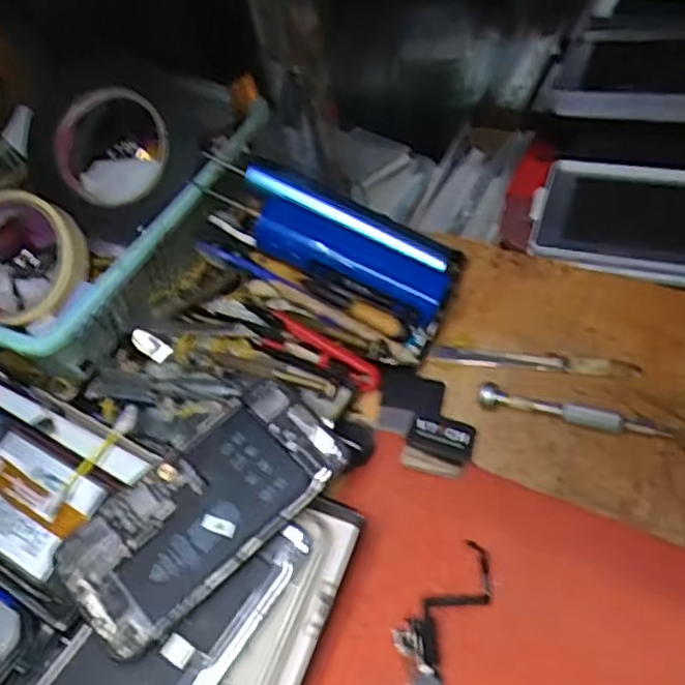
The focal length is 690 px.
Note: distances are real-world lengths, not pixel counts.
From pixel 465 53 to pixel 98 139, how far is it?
1.042ft

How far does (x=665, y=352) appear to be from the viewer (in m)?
0.43

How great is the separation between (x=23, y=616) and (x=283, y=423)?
16.4 centimetres

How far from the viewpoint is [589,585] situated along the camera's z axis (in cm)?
35.1

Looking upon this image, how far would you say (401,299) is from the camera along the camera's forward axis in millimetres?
439

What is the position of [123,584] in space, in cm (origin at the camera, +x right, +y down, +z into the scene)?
(-11.3, 12.4, 35.6)

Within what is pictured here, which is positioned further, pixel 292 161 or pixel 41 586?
pixel 292 161

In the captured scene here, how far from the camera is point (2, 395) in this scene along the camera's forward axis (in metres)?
0.43

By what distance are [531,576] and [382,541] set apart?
80 mm

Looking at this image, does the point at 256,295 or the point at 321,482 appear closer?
the point at 321,482

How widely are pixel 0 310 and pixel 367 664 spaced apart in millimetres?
332

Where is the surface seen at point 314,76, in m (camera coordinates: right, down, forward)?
(-0.017, -0.157, 0.408)

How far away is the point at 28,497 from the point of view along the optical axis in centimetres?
39.2

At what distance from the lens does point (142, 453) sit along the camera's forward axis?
40.9 cm

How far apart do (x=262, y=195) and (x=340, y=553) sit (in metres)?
0.23

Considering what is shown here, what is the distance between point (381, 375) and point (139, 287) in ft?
0.57

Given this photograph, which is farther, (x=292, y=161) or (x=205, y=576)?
(x=292, y=161)

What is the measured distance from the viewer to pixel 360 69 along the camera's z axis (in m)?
0.80

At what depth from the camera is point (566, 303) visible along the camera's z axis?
45.1 centimetres

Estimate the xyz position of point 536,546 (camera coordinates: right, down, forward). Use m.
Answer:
(0.102, 0.108, 0.365)

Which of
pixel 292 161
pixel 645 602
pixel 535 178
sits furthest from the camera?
pixel 535 178

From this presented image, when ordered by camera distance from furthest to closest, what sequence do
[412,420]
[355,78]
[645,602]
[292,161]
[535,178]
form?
[355,78]
[535,178]
[292,161]
[412,420]
[645,602]

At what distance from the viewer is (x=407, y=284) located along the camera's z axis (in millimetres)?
437
